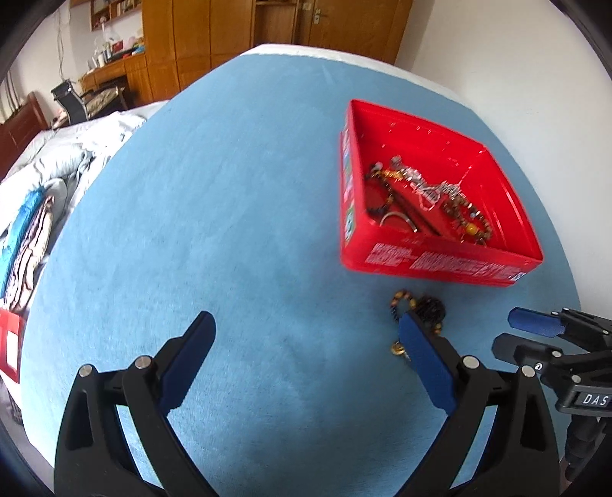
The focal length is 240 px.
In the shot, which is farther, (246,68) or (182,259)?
(246,68)

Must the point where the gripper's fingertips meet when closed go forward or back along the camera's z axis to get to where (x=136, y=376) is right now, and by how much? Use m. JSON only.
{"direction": "back", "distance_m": 0.076}

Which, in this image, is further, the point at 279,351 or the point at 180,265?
the point at 180,265

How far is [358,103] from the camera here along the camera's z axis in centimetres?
27.6

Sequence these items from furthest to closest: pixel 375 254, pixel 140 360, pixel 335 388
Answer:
pixel 375 254
pixel 335 388
pixel 140 360

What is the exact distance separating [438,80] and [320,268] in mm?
1647

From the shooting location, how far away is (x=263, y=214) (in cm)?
23.4

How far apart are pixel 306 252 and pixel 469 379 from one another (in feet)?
0.57

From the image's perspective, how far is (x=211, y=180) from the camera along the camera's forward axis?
0.25m

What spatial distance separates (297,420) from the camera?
14.0cm

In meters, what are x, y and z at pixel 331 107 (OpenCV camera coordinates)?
(0.047, -0.276, 0.388)

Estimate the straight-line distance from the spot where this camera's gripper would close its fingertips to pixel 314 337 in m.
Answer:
0.06

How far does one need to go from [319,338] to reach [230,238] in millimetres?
121

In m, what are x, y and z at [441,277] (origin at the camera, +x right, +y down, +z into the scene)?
(0.138, 0.026, 0.213)

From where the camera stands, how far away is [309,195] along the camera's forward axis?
0.836 feet

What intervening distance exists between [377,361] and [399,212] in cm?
16.6

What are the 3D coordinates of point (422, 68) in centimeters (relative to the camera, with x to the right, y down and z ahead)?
(90.6, -144.7, 125.6)

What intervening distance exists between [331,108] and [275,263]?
340mm

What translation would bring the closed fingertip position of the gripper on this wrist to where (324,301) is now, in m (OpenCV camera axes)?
(0.015, 0.007, 0.063)

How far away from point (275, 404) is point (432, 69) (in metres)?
1.93

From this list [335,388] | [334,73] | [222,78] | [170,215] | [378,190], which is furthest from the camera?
[334,73]

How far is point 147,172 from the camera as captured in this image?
0.25 meters

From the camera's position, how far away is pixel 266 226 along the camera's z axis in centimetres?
22.6

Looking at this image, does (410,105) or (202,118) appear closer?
(202,118)

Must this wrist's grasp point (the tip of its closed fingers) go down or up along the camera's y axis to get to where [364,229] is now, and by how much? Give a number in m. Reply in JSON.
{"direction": "up", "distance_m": 0.051}

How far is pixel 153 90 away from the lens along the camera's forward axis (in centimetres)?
162.3

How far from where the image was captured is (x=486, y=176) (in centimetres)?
29.1
